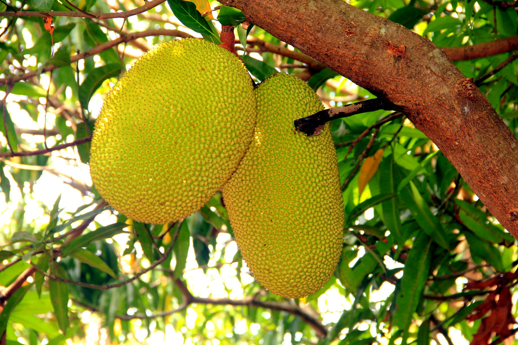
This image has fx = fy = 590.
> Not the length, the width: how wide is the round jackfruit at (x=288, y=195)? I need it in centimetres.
19.1 cm
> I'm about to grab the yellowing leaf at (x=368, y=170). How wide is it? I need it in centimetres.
3.4 cm
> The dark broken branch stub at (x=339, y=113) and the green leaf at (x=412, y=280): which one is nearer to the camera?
The dark broken branch stub
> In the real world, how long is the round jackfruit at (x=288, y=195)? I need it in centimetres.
36.6 cm
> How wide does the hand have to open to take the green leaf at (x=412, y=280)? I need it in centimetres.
5.0 cm
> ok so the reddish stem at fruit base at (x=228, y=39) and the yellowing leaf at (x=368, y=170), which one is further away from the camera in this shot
The yellowing leaf
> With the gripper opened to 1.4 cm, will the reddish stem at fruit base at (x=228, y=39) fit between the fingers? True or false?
False
